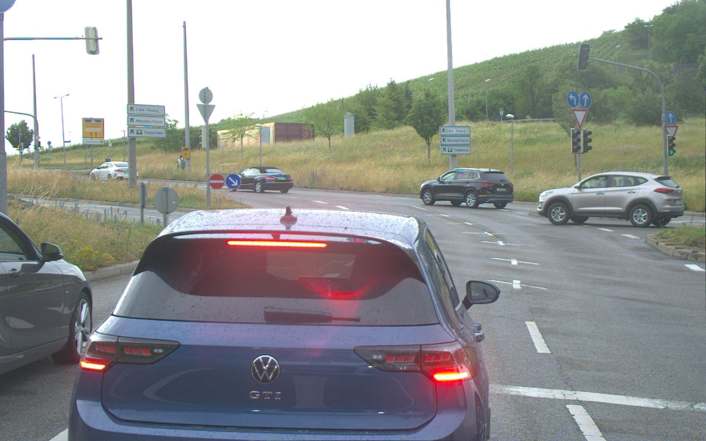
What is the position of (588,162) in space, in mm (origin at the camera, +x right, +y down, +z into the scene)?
(14492, -3247, 76793)

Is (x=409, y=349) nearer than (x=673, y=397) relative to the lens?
Yes

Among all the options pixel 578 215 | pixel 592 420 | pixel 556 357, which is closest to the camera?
pixel 592 420

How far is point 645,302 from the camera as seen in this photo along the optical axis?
60.0ft

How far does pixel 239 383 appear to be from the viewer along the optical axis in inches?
185

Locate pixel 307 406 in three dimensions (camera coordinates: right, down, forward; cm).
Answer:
(-16, 70, 466)

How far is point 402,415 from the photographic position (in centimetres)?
467

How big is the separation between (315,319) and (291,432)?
45 cm

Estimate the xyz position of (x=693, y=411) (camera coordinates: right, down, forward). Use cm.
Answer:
(256, 145, 941)

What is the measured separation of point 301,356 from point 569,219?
35.1 m

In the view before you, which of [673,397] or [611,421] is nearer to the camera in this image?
[611,421]

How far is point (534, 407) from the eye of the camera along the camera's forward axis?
942cm

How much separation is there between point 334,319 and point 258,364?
1.15 feet

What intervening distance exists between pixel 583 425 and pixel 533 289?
11347 mm

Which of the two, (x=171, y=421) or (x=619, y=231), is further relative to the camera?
(x=619, y=231)

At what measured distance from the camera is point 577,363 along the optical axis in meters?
12.0

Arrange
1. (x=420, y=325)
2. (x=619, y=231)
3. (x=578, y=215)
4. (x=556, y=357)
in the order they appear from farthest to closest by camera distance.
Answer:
(x=578, y=215), (x=619, y=231), (x=556, y=357), (x=420, y=325)

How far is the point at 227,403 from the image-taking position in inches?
185

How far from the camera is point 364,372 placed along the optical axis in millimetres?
4670

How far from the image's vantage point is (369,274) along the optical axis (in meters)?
4.96

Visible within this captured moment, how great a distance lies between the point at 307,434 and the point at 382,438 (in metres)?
0.28

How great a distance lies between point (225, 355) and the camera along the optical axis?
185 inches

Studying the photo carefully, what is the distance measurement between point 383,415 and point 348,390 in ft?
0.52
